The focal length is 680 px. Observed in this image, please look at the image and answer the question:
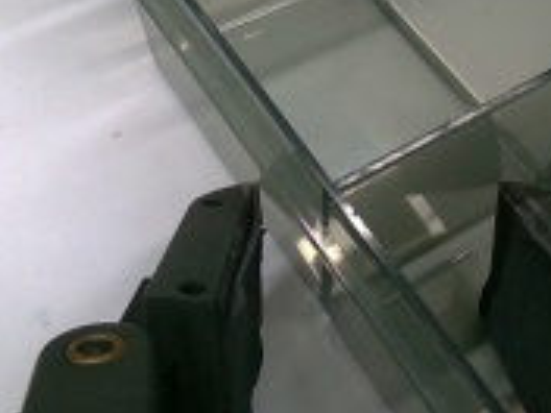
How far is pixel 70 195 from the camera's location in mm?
125

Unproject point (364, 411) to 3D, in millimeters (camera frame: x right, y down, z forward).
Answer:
(14, 32, 103)

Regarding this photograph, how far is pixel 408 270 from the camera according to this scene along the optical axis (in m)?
0.111

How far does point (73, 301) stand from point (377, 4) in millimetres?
85

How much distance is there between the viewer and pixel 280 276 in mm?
115

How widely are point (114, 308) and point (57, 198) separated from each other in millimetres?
24

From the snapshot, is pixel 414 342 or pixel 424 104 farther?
pixel 424 104

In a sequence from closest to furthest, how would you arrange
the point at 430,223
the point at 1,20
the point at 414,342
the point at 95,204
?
the point at 414,342, the point at 430,223, the point at 95,204, the point at 1,20

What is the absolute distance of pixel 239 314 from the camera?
0.259 ft

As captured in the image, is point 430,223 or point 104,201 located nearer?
point 430,223

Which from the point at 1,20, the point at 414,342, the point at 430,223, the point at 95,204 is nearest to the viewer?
the point at 414,342

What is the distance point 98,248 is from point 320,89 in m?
0.051

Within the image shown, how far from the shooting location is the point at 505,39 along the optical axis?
11.0 centimetres

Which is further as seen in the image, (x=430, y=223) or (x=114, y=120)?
(x=114, y=120)

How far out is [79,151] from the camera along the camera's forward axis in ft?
0.426

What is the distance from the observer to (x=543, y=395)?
0.076 metres

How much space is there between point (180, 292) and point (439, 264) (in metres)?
0.055

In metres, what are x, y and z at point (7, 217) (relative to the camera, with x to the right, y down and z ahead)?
(-0.047, 0.002, 0.124)

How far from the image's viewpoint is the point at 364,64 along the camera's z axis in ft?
0.446

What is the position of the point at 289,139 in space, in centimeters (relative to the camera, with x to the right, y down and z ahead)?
(0.2, -0.7, 7.6)

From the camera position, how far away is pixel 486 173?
0.089 metres

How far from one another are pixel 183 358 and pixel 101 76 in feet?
0.270

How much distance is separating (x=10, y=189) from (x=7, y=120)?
0.016 meters
